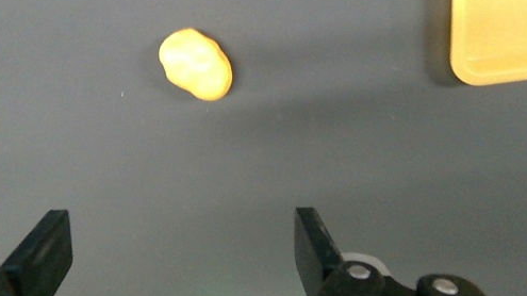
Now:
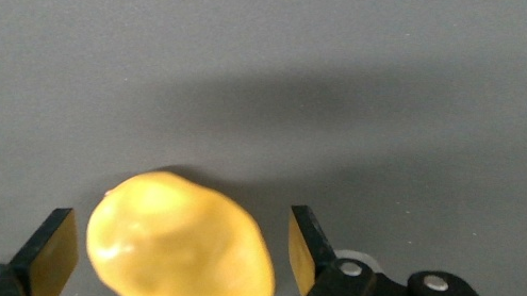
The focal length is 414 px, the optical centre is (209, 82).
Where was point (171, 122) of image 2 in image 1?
[181, 25]
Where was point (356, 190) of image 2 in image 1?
[261, 53]
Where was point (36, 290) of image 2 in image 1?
on the gripper
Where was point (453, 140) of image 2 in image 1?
[302, 31]
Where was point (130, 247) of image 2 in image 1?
[167, 70]
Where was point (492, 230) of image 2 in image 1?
[321, 71]
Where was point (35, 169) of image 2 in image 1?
[122, 47]
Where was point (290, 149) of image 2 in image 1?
[232, 36]
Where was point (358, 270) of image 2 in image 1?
on the gripper
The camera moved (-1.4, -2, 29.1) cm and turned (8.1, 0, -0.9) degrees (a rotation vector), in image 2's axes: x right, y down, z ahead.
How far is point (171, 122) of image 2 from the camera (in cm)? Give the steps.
Match in image 1: (181, 25)
Lens distortion: small
Without the rotation = (181, 25) rotated by (-8.1, 0, 0.9) degrees = (182, 83)
Disparity in y = 83 - 122 = -39 px
Pixels from centre = 83 - 82 = 1 px
Depth = (focal length × move down - pixels from centre × move ahead) / disparity = (414 × (-2) - 1 × 29.1) / (-39) = (-828 - 29.1) / (-39) = -857.1 / (-39) = 22.0 cm
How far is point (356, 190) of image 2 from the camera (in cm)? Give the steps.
Match in image 1: (261, 53)
Lens distortion: small
Without the rotation = (261, 53) rotated by (-8.1, 0, 0.9) degrees = (261, 112)
Disparity in x = 261 - 356 = -95 px
Pixels from centre = 261 - 209 = 52 px
Depth = (focal length × move right - pixels from centre × move ahead) / disparity = (414 × (-1.4) - 52 × 29.1) / (-95) = (-579.6 - 1513.2) / (-95) = -2092.8 / (-95) = 22.0 cm
